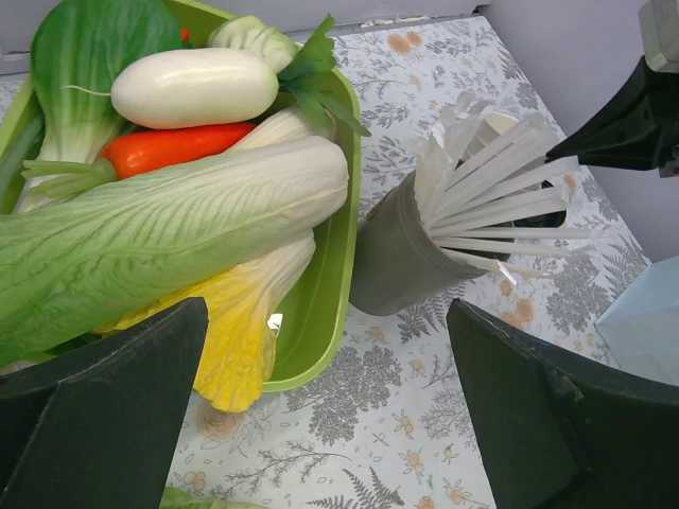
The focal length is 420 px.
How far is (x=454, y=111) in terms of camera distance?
299 mm

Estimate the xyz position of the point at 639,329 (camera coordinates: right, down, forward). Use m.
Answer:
(0.407, 0.094, 0.542)

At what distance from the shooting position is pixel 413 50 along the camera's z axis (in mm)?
645

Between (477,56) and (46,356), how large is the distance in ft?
2.451

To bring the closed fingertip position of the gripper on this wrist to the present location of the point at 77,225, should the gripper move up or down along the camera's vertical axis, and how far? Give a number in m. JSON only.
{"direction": "up", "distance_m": 0.036}

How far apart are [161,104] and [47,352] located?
183 millimetres

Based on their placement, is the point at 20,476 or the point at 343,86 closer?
the point at 20,476

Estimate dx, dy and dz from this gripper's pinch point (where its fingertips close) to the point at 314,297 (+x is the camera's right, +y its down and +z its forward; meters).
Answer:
(-0.014, 0.019, 0.249)

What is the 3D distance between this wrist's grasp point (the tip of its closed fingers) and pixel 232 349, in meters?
0.138

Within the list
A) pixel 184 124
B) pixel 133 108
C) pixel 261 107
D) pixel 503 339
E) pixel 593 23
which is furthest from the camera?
pixel 593 23

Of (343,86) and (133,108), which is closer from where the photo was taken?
(133,108)

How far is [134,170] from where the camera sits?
298mm

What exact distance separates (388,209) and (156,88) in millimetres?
200

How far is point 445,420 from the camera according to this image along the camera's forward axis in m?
0.444

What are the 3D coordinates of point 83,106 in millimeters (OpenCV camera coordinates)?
(-179, -109, 296)

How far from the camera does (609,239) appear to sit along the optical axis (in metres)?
0.677

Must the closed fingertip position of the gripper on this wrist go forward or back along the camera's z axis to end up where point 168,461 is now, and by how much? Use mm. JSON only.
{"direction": "back", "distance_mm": 31}

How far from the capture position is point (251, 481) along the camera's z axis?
1.151ft

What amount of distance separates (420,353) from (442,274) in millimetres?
150

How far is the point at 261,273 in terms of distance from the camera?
31.7 cm

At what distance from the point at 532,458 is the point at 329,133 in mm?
339

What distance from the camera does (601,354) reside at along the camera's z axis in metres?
0.575

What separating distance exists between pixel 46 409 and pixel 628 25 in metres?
0.862

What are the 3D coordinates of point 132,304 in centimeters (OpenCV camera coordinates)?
(-12.1, 2.8, 25.2)

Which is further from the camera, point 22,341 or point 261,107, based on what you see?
point 261,107

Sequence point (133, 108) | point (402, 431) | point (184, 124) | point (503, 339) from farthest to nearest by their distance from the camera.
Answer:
1. point (402, 431)
2. point (184, 124)
3. point (133, 108)
4. point (503, 339)

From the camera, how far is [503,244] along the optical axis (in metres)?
0.346
